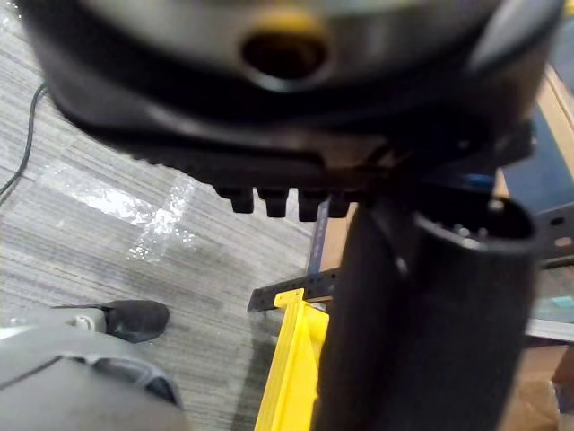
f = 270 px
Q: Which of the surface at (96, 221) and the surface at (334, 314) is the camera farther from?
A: The surface at (96, 221)
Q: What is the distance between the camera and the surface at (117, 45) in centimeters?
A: Roughly 4.0 cm
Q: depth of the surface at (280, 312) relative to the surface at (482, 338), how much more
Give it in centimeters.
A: Roughly 62.6 cm
